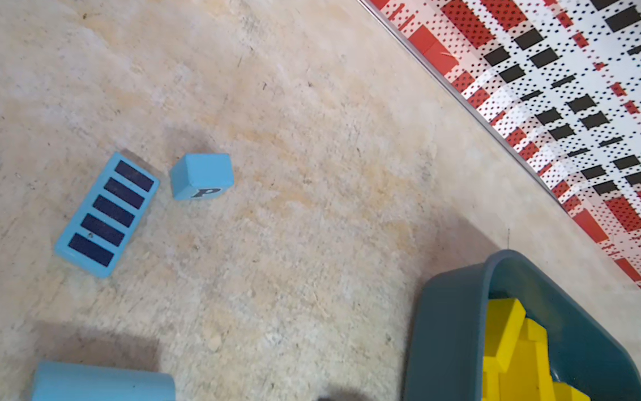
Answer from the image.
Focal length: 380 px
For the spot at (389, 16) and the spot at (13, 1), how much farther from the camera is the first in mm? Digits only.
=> 293
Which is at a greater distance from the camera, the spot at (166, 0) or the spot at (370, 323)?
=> spot at (370, 323)
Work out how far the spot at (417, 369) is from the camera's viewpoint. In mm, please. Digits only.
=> 295
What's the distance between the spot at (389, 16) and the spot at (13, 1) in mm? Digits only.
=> 394
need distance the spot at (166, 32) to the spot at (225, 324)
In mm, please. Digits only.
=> 185
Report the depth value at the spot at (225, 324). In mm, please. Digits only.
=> 221
